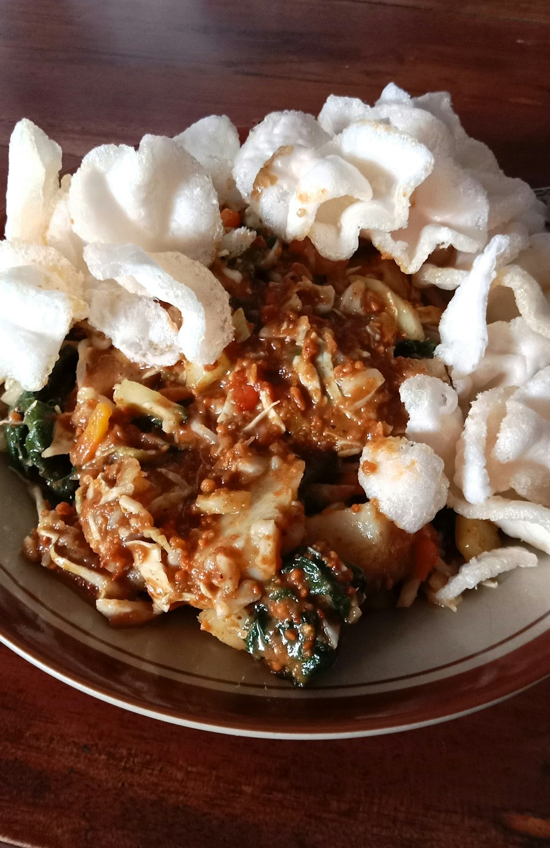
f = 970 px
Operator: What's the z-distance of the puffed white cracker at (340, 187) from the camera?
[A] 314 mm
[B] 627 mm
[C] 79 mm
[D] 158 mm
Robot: [A] 314 mm
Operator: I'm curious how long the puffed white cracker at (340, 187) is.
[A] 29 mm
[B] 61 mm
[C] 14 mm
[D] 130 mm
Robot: [B] 61 mm
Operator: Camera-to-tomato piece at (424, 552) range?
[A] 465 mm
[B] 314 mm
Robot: [B] 314 mm
